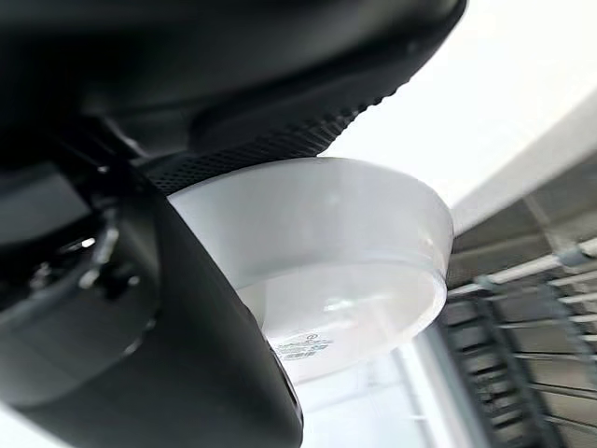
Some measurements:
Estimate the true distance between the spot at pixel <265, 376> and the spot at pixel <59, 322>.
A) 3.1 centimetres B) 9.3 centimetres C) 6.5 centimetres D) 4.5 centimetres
D
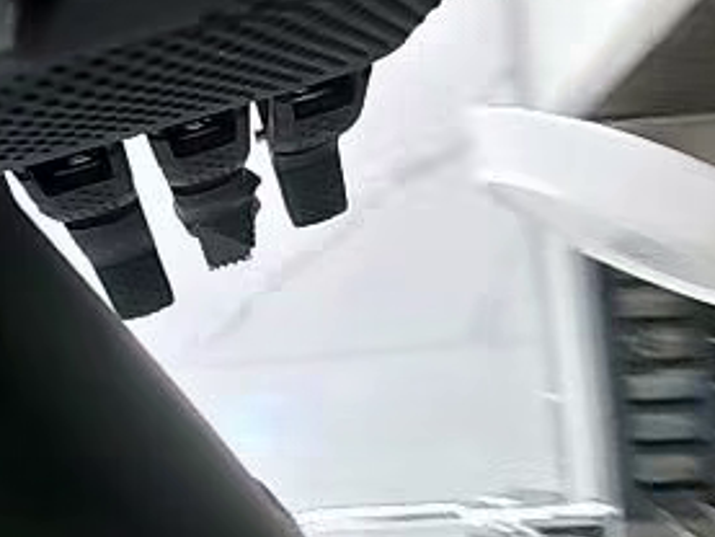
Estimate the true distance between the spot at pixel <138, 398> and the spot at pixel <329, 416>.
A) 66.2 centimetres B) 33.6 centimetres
A
